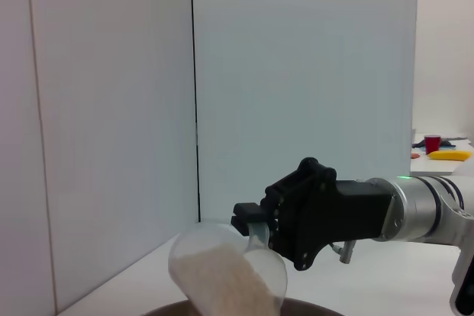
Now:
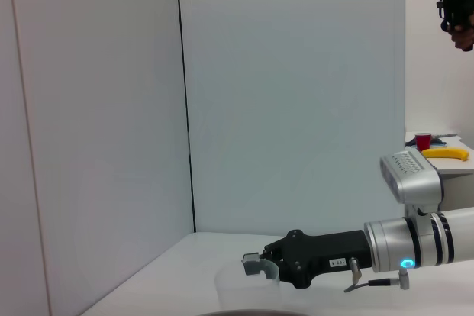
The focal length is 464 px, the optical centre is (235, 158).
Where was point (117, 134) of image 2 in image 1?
[125, 123]
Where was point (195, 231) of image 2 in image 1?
[199, 221]
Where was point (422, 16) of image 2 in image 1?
[436, 17]
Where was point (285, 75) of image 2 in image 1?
[294, 71]
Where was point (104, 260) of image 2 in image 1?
[108, 246]
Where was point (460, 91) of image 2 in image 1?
[471, 95]
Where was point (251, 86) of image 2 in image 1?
[260, 80]
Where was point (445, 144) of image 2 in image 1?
[454, 147]
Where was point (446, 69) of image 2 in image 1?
[458, 71]
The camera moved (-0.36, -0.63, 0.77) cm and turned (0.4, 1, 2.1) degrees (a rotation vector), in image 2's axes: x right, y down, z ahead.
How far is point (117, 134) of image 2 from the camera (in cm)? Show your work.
In image 1: (125, 123)
Lens distortion: small
With the camera's turn undone = (125, 123) rotated by (-0.4, -1, -2.1) degrees = (115, 130)
Disparity in y = 130 − 134 = -4 px, too small to triangulate
Estimated depth ≈ 69.2 cm
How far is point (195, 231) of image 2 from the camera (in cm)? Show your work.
In image 1: (199, 221)
Lens distortion: small
With the camera's turn undone = (199, 221) rotated by (-0.4, -1, -2.1) degrees = (193, 226)
Disparity in y = 226 − 231 = -5 px, too small to triangulate
Estimated depth ≈ 94.9 cm
